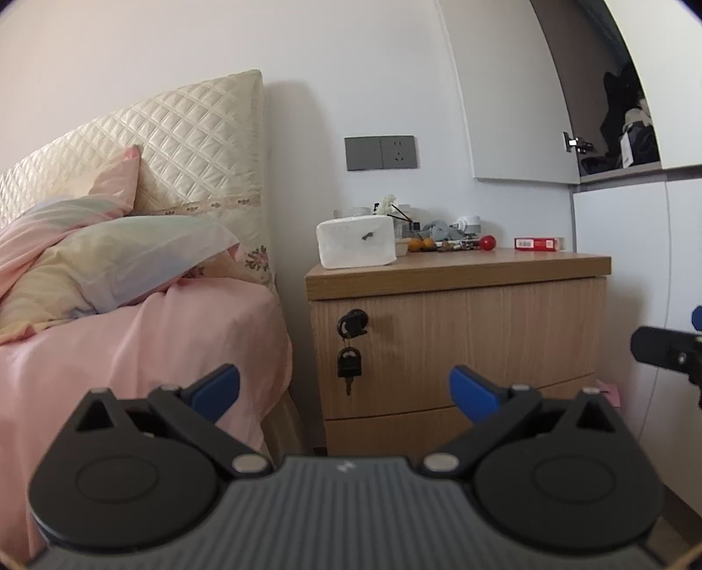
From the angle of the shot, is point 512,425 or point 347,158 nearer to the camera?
point 512,425

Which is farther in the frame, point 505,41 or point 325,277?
point 505,41

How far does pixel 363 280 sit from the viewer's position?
350mm

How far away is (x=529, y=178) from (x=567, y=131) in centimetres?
22.4

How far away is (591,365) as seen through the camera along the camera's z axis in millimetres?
368

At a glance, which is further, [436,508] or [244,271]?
[244,271]

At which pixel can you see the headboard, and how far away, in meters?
(184,144), 0.647 meters

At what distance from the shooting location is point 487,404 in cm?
9.8

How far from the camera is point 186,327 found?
31.9 centimetres

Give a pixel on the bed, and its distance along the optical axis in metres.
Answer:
(131, 333), 0.247 metres

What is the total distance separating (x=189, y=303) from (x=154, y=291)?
0.07 meters

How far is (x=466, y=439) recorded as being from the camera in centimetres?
6.7

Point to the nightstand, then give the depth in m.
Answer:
(456,333), 0.359 m

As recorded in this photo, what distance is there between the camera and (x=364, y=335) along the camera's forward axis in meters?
0.36

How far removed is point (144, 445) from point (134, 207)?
0.80 metres

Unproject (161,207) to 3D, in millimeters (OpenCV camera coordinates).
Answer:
(-441, -182, 653)

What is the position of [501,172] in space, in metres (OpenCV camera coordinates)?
(0.393, -0.297, 0.752)

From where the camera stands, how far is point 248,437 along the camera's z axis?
0.33 meters

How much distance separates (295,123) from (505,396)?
2.749 ft

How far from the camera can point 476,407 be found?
0.11 metres
